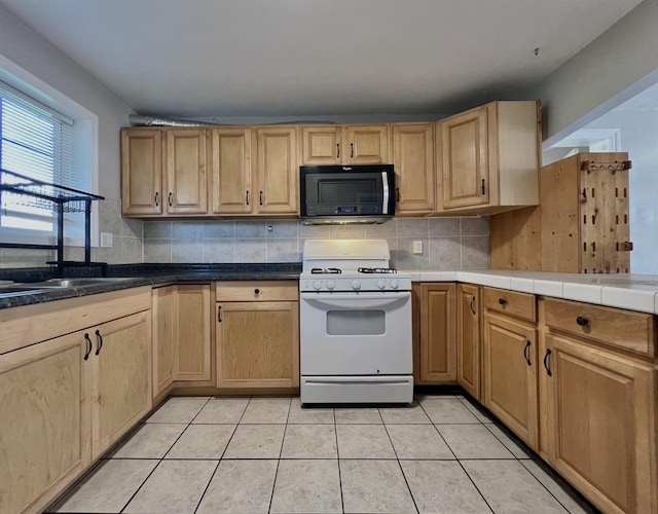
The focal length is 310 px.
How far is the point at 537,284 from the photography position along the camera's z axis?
1395mm

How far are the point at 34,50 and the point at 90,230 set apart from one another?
1039 millimetres

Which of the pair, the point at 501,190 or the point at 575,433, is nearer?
the point at 575,433

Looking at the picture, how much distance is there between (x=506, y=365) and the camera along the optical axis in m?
1.66

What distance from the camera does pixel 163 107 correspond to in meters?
2.55

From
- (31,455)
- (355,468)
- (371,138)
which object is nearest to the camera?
(31,455)

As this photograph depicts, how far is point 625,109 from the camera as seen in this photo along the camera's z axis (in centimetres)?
286

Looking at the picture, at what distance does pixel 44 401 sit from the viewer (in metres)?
1.10

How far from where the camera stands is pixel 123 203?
2443mm

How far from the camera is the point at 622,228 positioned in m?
1.86

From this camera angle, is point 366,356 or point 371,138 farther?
point 371,138

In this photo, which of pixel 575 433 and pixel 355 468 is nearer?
pixel 575 433

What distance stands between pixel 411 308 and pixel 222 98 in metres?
2.13

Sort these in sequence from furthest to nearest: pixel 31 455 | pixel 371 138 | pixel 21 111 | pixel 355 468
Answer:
1. pixel 371 138
2. pixel 21 111
3. pixel 355 468
4. pixel 31 455

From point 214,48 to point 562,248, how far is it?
247cm

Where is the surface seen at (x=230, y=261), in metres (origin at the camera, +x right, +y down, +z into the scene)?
(-0.87, 0.04, 2.74)

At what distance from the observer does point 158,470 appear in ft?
4.71

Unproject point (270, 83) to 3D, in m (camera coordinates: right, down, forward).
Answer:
(-0.41, -1.24, 2.21)

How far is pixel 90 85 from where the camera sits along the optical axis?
212cm

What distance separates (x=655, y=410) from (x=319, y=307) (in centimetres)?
155

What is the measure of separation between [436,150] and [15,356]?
8.60 ft

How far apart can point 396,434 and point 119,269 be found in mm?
2262

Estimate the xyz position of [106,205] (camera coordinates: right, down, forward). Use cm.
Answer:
(-164, -38, 228)
